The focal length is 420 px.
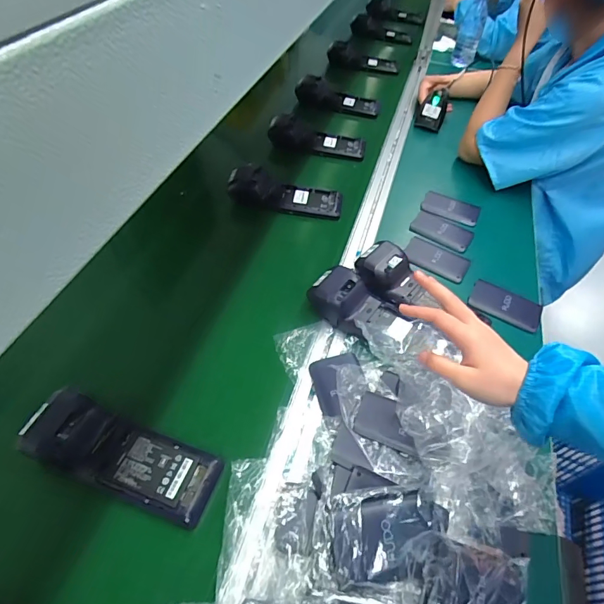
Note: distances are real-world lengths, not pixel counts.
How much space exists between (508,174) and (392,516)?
707mm

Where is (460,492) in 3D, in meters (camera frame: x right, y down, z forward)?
(0.175, 0.211, 0.461)

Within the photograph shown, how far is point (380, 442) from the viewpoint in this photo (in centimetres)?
48.6

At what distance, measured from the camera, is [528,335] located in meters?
0.66

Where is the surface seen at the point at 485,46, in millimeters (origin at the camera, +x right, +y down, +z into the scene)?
(570, -794, 1297)

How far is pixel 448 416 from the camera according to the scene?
519mm

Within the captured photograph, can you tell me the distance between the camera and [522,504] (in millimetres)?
486

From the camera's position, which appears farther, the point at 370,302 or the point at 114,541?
the point at 370,302

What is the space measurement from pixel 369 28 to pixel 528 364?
5.076 ft

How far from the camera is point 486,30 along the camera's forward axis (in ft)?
4.08

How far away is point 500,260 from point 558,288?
0.539ft

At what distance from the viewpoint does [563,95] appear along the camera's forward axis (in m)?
0.75

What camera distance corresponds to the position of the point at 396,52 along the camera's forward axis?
4.862ft

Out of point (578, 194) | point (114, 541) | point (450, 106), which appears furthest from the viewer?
point (450, 106)

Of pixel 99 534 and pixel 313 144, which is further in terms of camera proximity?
pixel 313 144

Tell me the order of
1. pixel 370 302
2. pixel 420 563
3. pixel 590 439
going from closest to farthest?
pixel 590 439
pixel 420 563
pixel 370 302

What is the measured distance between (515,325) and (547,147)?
37.8cm

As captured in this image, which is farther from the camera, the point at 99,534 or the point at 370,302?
the point at 370,302

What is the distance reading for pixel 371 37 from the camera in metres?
1.51

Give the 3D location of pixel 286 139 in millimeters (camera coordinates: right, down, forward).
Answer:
(-35, -366, 939)

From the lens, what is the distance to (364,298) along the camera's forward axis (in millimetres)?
639

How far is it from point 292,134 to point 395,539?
0.81 metres

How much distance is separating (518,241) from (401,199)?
1.129 feet
